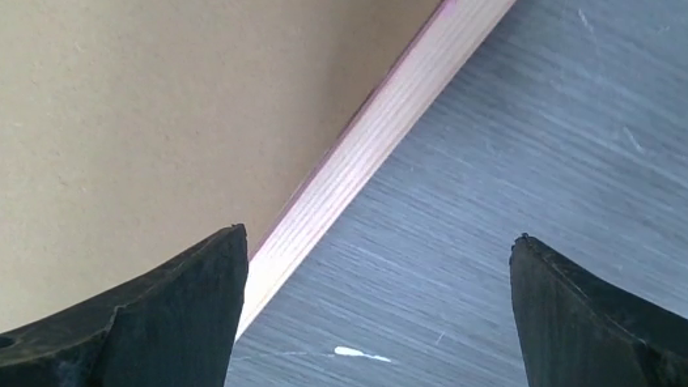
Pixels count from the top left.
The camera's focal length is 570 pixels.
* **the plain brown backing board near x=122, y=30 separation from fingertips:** 123 millimetres.
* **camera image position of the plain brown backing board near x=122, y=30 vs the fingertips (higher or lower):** Higher.
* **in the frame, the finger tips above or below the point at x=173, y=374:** Above.
